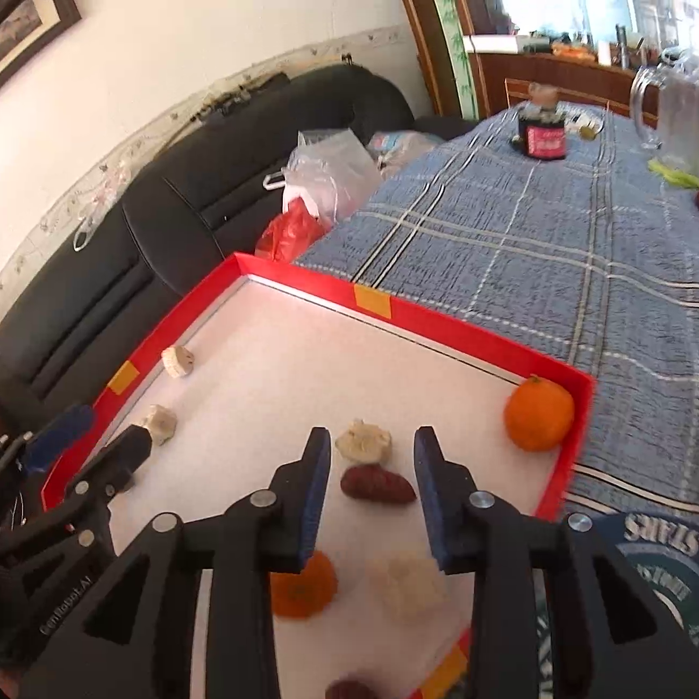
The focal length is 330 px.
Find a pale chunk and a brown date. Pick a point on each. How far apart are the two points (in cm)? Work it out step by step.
Pale chunk: at (363, 442), depth ~ 14.3 cm
Brown date: at (378, 484), depth ~ 13.0 cm
Offset across the image ~ 1.6 cm
Depth offset = 14.3 - 13.0 = 1.3 cm
Straight-line distance = sqrt(offset across the image**2 + depth offset**2) = sqrt(1.6**2 + 1.3**2) = 2.1 cm
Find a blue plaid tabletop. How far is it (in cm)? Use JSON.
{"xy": [615, 280], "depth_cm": 17.7}
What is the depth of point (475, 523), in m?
0.064
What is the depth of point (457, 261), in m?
0.225
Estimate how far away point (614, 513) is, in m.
0.106
